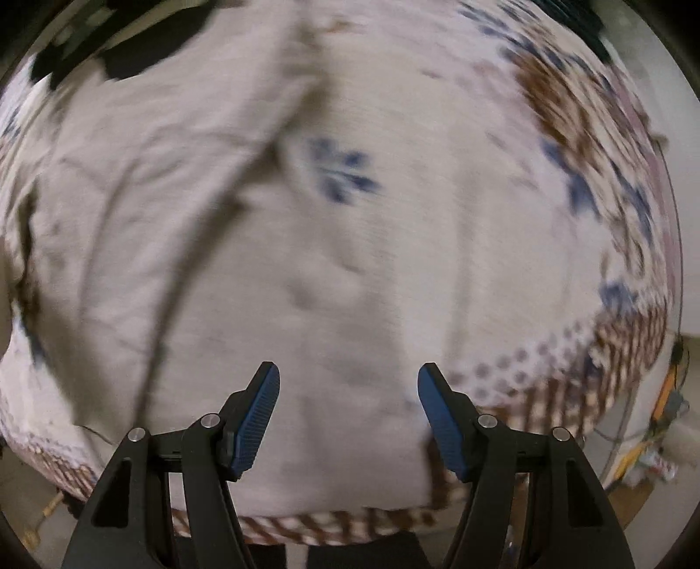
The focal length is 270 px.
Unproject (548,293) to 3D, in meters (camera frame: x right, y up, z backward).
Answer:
(0.265, 0.002, -0.285)

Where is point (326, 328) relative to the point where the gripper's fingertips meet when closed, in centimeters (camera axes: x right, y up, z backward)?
(-2.0, 0.8, -10.2)

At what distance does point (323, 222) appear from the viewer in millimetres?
230

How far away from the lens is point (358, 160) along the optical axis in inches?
9.23

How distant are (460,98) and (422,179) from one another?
0.480 feet

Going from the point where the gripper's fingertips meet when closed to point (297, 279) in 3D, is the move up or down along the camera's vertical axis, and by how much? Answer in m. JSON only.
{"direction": "up", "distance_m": 0.050}

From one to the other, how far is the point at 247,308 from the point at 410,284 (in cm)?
14.7

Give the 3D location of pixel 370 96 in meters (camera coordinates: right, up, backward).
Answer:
(0.023, 0.213, -0.231)

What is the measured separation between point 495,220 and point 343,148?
0.182m

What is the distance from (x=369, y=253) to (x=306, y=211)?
0.066m

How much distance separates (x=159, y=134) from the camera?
17.5 cm

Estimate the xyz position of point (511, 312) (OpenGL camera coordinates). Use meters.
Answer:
(0.191, -0.020, -0.276)

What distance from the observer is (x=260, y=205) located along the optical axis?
216mm

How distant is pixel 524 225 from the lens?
27.2cm

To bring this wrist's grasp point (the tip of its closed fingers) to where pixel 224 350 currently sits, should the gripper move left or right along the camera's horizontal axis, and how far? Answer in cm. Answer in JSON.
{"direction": "left", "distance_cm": 10.8}

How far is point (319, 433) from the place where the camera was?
0.233 m

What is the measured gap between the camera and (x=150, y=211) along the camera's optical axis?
183mm

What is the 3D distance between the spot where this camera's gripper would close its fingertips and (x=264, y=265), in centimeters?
13.1

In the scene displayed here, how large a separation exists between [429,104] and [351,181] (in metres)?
0.145

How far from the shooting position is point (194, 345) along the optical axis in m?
0.206

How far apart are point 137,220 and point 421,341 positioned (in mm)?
291

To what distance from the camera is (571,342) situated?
0.303 m
